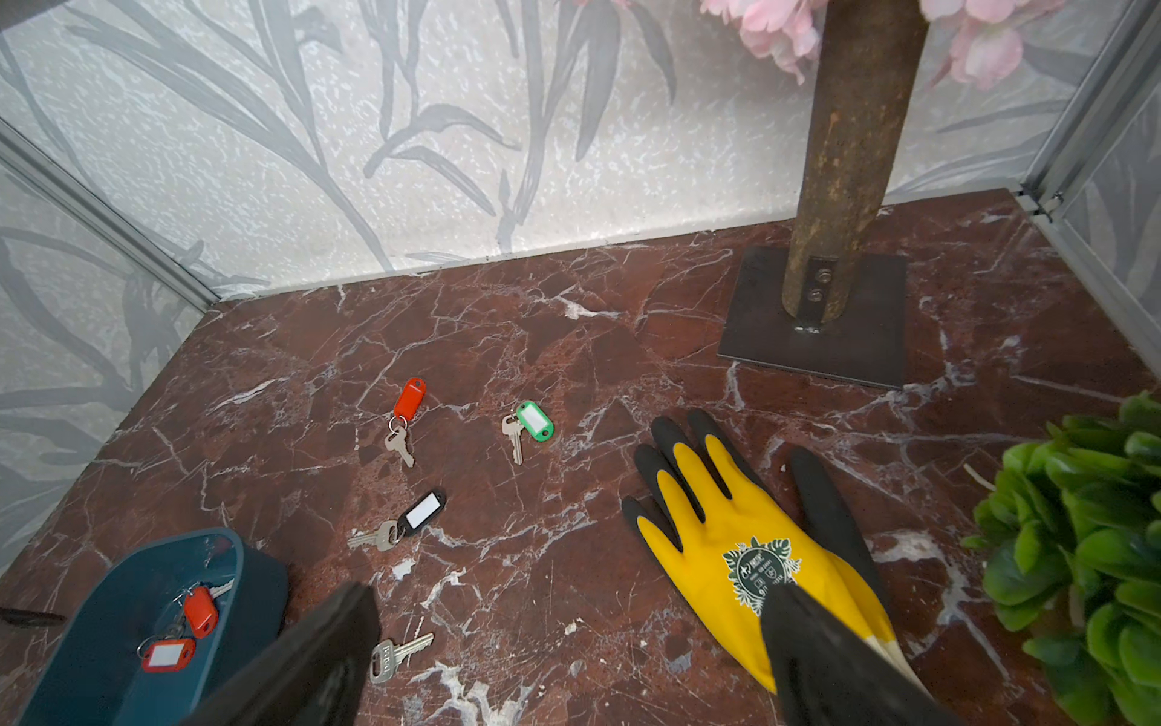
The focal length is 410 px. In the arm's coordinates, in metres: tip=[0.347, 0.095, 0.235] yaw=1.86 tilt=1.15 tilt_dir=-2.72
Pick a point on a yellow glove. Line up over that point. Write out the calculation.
Yellow glove: at (735, 548)
Going straight down, the gripper lands at: (667, 671)
Error right in the image: about 0.057 m
Error up in the image: about 0.061 m
Image right, in the arm's axes = (cos(yaw), sin(yaw)) = (cos(1.86), sin(1.86)) = (-0.285, 0.958)
Image up, in the arm's axes = (-sin(yaw), cos(yaw)) = (-0.958, -0.285)
Move = error right * image right + error up * image up = 0.057 * (-0.285, 0.958) + 0.061 * (-0.958, -0.285) = (-0.075, 0.037) m
Target = tip + move = (0.347, 0.095) + (-0.075, 0.037) = (0.272, 0.132) m
Length of the move = sqrt((-0.075)^2 + 0.037^2) = 0.084 m
Already lined up (within 0.02 m)? 0.084 >= 0.02, so no
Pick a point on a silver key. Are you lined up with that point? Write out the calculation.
Silver key: at (389, 654)
Going straight down, the gripper lands at: (667, 671)
Error right in the image: about -0.211 m
Error up in the image: about 0.012 m
Image right, in the arm's axes = (cos(yaw), sin(yaw)) = (cos(1.86), sin(1.86)) = (-0.285, 0.958)
Image up, in the arm's axes = (-sin(yaw), cos(yaw)) = (-0.958, -0.285)
Move = error right * image right + error up * image up = -0.211 * (-0.285, 0.958) + 0.012 * (-0.958, -0.285) = (0.049, -0.206) m
Target = tip + move = (0.347, 0.095) + (0.049, -0.206) = (0.396, -0.111) m
Length of the move = sqrt(0.049^2 + (-0.206)^2) = 0.212 m
Lined up (within 0.02 m)? 0.212 >= 0.02, so no
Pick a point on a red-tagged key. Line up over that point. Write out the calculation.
Red-tagged key: at (409, 402)
Going straight down, the gripper lands at: (667, 671)
Error right in the image: about -0.245 m
Error up in the image: about 0.227 m
Image right, in the arm's axes = (cos(yaw), sin(yaw)) = (cos(1.86), sin(1.86)) = (-0.285, 0.958)
Image up, in the arm's axes = (-sin(yaw), cos(yaw)) = (-0.958, -0.285)
Move = error right * image right + error up * image up = -0.245 * (-0.285, 0.958) + 0.227 * (-0.958, -0.285) = (-0.148, -0.299) m
Target = tip + move = (0.347, 0.095) + (-0.148, -0.299) = (0.199, -0.204) m
Length of the move = sqrt((-0.148)^2 + (-0.299)^2) = 0.334 m
Already lined up (within 0.02 m)? 0.334 >= 0.02, so no
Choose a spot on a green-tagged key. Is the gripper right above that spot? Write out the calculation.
Green-tagged key: at (530, 414)
Going straight down, the gripper lands at: (667, 671)
Error right in the image: about -0.105 m
Error up in the image: about 0.196 m
Image right, in the arm's axes = (cos(yaw), sin(yaw)) = (cos(1.86), sin(1.86)) = (-0.285, 0.958)
Image up, in the arm's axes = (-sin(yaw), cos(yaw)) = (-0.958, -0.285)
Move = error right * image right + error up * image up = -0.105 * (-0.285, 0.958) + 0.196 * (-0.958, -0.285) = (-0.158, -0.156) m
Target = tip + move = (0.347, 0.095) + (-0.158, -0.156) = (0.189, -0.061) m
Length of the move = sqrt((-0.158)^2 + (-0.156)^2) = 0.222 m
Lined up (within 0.02 m)? 0.222 >= 0.02, so no
